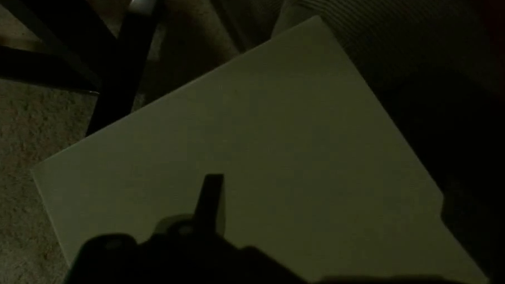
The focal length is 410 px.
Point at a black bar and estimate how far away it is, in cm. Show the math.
Pixel: (37, 68)
Edge pixels: (13, 79), (19, 50)
Size in the image = sqrt((19 - 13)^2 + (79 - 50)^2) = 30 px
Physical size: about 7.9 cm
Distance from the camera = focal length * physical size / size in the image = 410 * 7.9 / 30 = 108.0 cm
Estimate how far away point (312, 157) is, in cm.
30.1
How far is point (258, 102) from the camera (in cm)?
31.5
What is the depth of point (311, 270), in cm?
27.9
